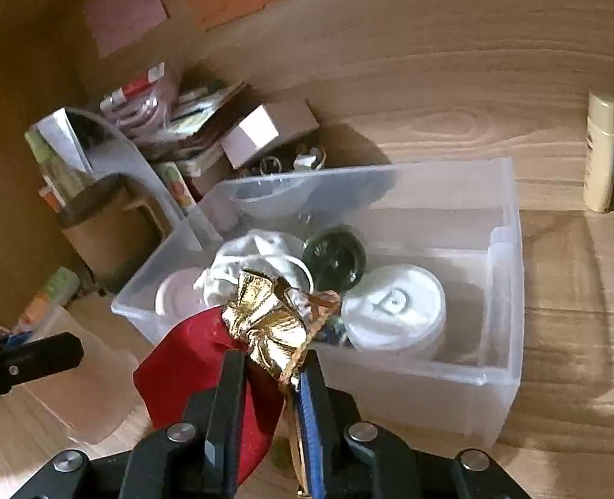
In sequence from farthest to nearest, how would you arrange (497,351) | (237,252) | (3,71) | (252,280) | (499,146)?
(3,71) → (499,146) → (237,252) → (497,351) → (252,280)

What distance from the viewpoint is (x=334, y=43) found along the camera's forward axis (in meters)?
0.307

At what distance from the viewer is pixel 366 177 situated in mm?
270

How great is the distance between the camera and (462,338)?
216 millimetres

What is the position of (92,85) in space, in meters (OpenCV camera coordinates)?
(-0.316, -0.257, 0.446)

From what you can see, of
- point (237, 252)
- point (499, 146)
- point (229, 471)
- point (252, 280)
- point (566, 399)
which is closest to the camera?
point (229, 471)

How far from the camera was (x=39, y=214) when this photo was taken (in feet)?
1.348

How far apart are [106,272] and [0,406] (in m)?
0.225

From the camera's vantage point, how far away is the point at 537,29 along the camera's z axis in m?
0.216

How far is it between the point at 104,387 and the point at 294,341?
5.40 inches

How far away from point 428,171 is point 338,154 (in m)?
0.158

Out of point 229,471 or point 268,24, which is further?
point 268,24

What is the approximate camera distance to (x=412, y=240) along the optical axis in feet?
0.967

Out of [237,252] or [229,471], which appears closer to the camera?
[229,471]

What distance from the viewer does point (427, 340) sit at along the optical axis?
19.4 centimetres

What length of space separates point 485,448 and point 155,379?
168 millimetres

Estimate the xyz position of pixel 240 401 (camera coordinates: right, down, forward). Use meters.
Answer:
(-0.017, 0.039, 0.088)

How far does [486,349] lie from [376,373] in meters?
0.100

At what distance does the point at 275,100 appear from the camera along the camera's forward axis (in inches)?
14.72

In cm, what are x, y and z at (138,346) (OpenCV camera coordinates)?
(-15.6, 8.9, 30.8)

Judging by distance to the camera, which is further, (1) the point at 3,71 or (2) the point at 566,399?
(1) the point at 3,71

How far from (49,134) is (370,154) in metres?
0.352

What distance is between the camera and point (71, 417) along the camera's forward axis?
0.160m
